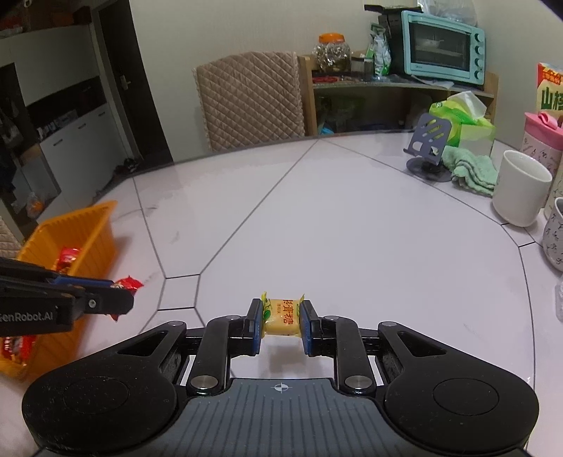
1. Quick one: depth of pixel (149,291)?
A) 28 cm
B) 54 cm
A
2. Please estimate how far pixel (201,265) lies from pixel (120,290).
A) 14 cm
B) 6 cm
A
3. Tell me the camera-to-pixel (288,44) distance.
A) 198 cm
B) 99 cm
B
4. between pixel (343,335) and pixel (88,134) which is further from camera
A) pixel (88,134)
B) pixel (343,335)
A
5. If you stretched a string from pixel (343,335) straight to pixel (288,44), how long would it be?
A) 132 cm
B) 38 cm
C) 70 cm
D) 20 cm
A
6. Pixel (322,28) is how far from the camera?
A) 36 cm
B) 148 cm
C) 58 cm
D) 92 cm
D
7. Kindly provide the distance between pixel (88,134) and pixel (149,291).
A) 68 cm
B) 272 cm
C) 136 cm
B
